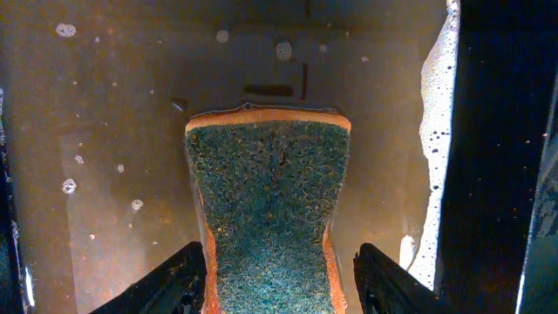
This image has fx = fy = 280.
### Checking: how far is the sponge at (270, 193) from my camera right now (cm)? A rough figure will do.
Approximately 9 centimeters.

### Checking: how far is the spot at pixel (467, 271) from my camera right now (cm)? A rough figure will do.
Approximately 11 centimeters.

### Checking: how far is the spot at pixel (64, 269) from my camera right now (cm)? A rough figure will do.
Approximately 11 centimeters.

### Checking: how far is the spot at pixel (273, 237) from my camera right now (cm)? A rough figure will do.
Approximately 9 centimeters.

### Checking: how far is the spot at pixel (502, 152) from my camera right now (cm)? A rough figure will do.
Approximately 9 centimeters.

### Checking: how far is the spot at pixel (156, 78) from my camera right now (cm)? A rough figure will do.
Approximately 10 centimeters.

